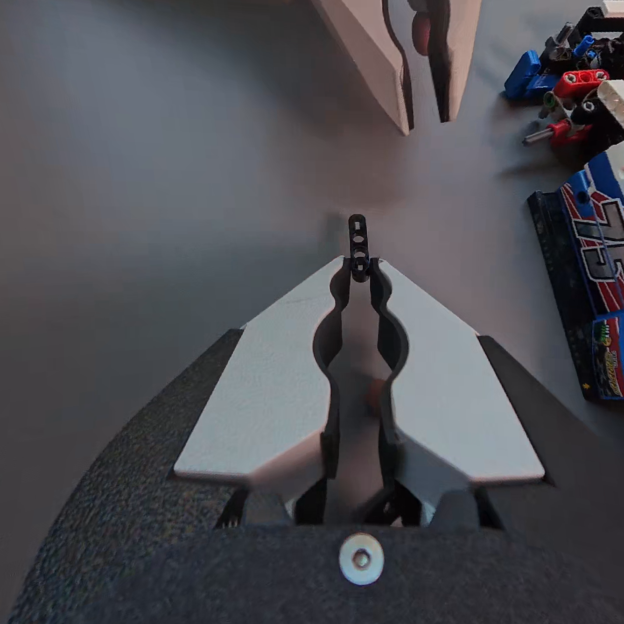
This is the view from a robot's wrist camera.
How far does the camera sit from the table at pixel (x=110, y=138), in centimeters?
17.7 centimetres
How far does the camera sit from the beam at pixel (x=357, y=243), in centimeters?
15.2 centimetres
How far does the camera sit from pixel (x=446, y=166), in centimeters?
17.2 centimetres
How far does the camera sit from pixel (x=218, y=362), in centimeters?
9.1 centimetres
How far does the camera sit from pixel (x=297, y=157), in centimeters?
17.4 centimetres
